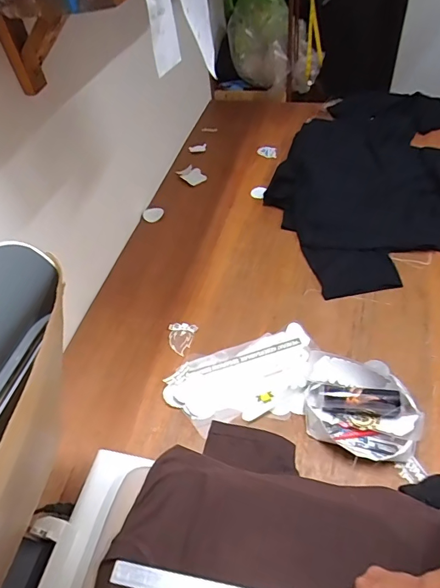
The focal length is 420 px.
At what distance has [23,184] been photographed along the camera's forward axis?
916 millimetres

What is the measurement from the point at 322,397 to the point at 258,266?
0.39 meters

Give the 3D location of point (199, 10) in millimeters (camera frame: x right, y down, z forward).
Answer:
(-32, -448, 660)

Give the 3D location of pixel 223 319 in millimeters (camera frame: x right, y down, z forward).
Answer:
(8, 57, 943)

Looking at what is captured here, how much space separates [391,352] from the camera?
0.88 m

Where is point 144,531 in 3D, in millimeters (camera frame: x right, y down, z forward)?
(-103, 322, 567)

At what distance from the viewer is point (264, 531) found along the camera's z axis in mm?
574

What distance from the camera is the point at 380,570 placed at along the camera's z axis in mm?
483

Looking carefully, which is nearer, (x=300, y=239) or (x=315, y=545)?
(x=315, y=545)

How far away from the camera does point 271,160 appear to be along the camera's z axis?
1.33 metres

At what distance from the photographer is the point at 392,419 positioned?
0.73 m

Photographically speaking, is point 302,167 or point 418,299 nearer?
point 418,299

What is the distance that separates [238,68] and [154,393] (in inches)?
50.04

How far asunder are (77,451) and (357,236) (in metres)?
0.85

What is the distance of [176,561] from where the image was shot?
21.53 inches

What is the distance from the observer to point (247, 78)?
5.141 feet

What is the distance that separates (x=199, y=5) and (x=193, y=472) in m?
0.72

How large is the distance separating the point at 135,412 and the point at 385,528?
0.48 metres

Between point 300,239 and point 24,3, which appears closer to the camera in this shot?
point 24,3

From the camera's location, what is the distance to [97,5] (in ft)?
1.37

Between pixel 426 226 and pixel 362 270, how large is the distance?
31.9 cm

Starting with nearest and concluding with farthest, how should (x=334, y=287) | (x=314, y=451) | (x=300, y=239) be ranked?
(x=314, y=451) < (x=334, y=287) < (x=300, y=239)

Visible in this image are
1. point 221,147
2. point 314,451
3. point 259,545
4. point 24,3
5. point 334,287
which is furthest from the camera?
point 221,147
